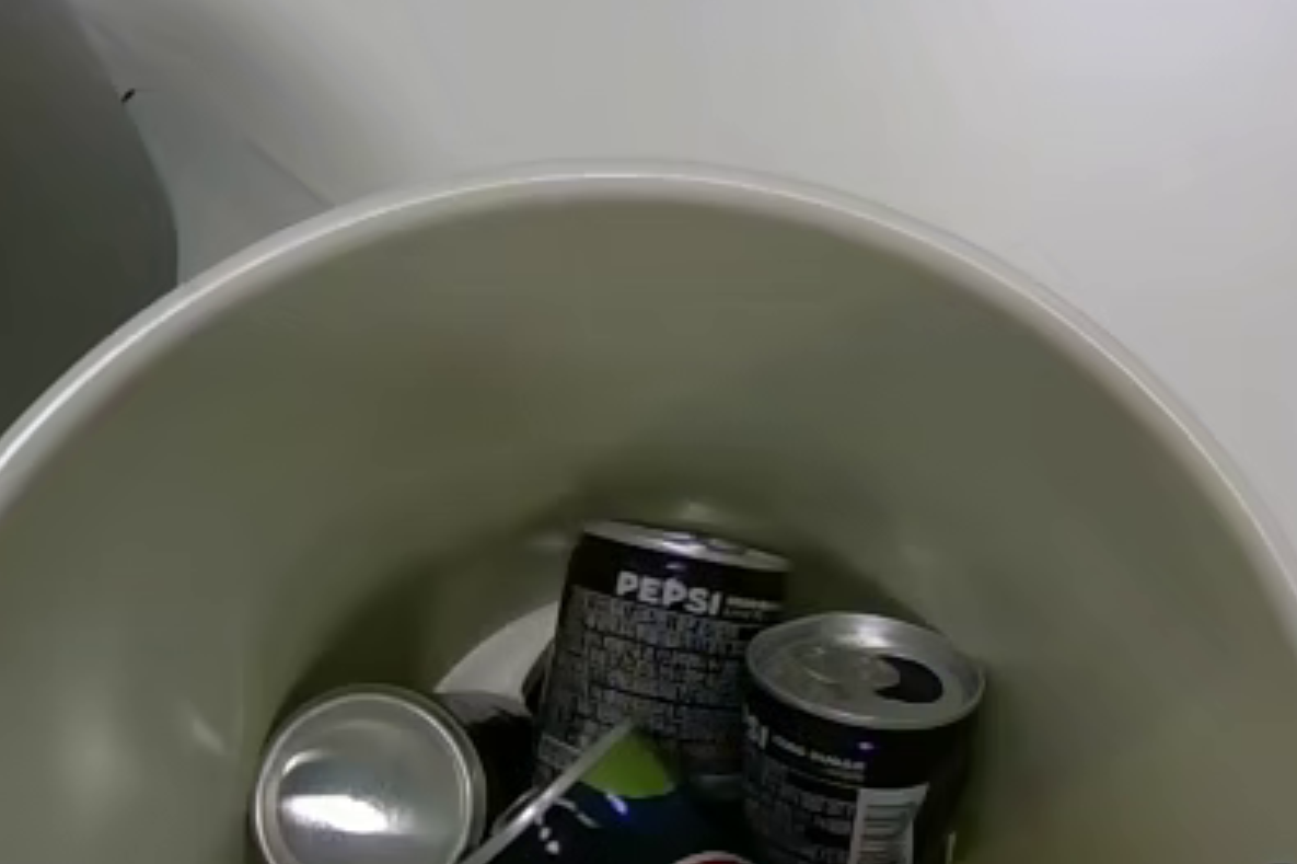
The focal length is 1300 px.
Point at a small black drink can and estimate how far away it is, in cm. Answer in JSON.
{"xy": [668, 635], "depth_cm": 28.7}
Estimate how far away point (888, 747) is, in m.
0.268
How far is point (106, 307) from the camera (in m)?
0.352
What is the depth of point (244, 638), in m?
0.253
